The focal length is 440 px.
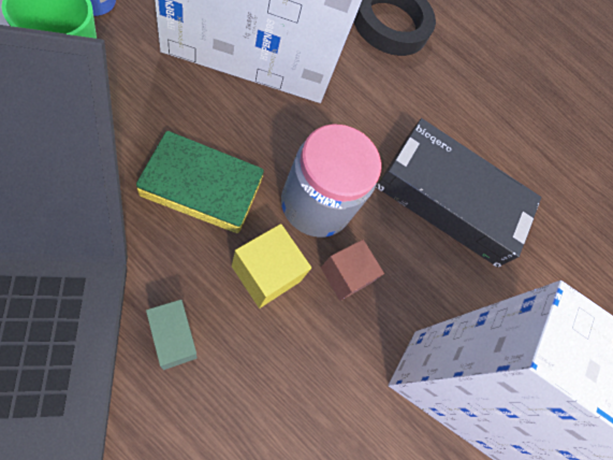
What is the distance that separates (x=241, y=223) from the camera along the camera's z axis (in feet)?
1.424

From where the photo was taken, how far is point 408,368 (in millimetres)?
411

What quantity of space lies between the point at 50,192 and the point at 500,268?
0.457m

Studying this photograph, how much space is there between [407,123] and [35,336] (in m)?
0.454

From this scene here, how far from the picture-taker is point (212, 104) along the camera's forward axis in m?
0.503

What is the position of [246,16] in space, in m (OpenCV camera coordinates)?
(-0.060, -0.213, 0.442)

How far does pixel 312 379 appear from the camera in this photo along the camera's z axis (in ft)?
1.374

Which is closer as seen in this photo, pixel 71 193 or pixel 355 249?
pixel 71 193

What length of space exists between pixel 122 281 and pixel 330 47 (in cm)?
30.5

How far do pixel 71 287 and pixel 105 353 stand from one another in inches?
2.55

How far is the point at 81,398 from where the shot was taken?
0.363 m

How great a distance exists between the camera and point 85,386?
0.367 meters

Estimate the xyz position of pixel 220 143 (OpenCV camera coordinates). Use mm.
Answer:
(-94, -95, 488)

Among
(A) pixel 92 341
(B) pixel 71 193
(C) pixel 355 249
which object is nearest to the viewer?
(B) pixel 71 193

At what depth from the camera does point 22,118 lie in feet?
0.996

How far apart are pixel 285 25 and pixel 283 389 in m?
0.352

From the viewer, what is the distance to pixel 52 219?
36.4 centimetres

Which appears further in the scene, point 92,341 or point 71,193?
point 92,341

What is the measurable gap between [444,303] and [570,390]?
233 mm

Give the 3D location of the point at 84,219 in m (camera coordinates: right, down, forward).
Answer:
(-0.181, -0.008, 0.368)

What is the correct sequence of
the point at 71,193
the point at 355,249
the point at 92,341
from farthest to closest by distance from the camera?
the point at 355,249 > the point at 92,341 > the point at 71,193

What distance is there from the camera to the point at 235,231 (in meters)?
0.449
